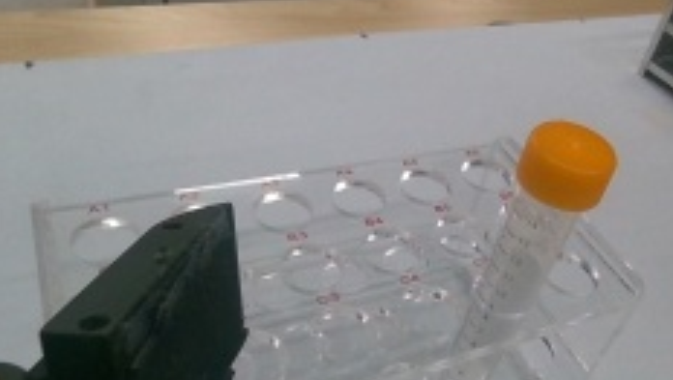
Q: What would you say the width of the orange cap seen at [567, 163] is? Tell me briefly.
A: The orange cap seen at [567, 163]: about 2.0 cm.
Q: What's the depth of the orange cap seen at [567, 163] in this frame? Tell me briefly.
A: The camera is 13.7 cm from the orange cap seen at [567, 163].
